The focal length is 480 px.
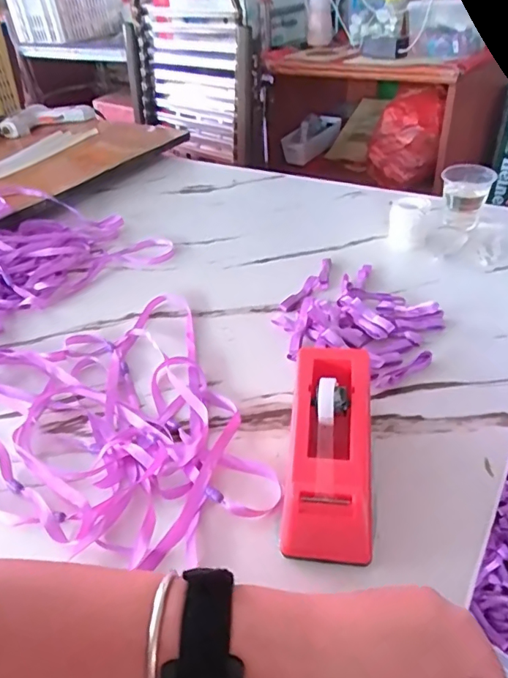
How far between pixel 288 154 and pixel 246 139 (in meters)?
0.229

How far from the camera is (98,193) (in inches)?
35.37

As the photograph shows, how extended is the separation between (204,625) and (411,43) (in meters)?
1.502

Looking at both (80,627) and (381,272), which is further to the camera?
(381,272)

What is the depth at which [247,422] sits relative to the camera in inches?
17.03

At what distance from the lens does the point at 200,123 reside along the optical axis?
172.6cm

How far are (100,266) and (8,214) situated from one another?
222 mm

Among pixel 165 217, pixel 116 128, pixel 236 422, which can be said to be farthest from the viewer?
pixel 116 128

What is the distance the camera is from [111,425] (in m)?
0.448

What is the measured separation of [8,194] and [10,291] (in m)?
0.303

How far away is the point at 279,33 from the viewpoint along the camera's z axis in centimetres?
157.4

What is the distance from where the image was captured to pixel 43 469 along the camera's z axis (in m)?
0.412

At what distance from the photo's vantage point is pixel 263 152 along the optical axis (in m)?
1.693

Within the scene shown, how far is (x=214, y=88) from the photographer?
187.2 centimetres

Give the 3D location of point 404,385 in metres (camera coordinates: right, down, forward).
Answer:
(0.140, 0.043, 0.451)

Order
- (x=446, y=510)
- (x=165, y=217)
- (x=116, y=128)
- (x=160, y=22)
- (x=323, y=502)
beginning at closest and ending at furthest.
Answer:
(x=323, y=502), (x=446, y=510), (x=165, y=217), (x=116, y=128), (x=160, y=22)

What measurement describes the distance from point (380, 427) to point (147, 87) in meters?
1.770

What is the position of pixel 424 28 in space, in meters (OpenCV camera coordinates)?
(0.445, -0.809, 1.260)

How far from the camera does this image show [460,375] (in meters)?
0.457

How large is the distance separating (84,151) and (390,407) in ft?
2.932

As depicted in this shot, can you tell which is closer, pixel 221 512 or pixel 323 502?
pixel 323 502

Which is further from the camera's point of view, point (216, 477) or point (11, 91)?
point (11, 91)

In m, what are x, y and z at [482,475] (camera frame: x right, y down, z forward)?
(0.175, 0.105, 0.371)
